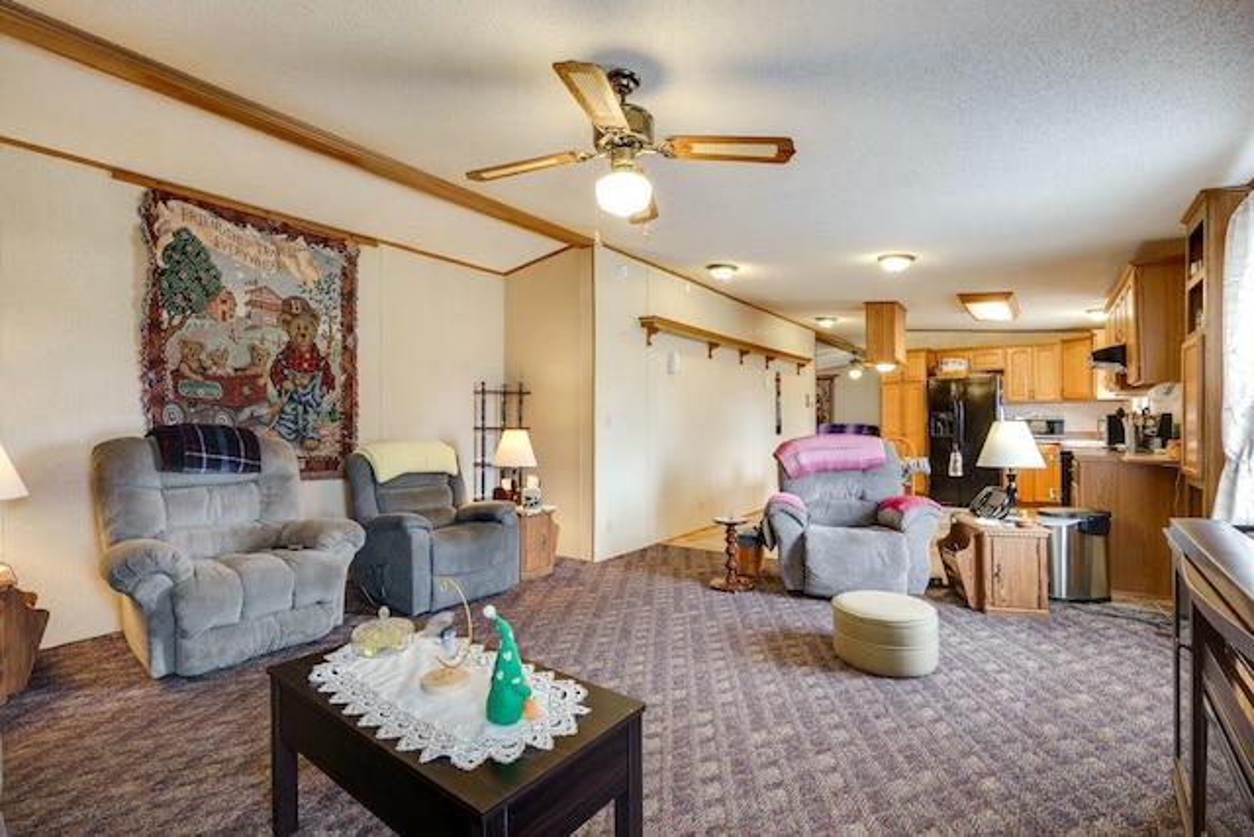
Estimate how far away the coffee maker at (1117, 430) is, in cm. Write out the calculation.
Edge pixels: (1118, 407), (1117, 447)
Real span ≈ 37.0 cm
Apparent span = sqrt((1118 - 1117)^2 + (447 - 407)^2) = 40 px
Focal length ≈ 620 px
Distance = focal length * real span / apparent span = 620 * 37.0 / 40 = 573.5 cm
